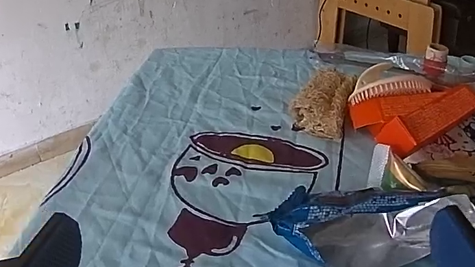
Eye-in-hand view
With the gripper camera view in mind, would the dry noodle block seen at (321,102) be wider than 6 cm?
No
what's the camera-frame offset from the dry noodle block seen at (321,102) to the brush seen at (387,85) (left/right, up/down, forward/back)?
Right: 5.3 cm, up: 1.3 cm and back: 0.6 cm
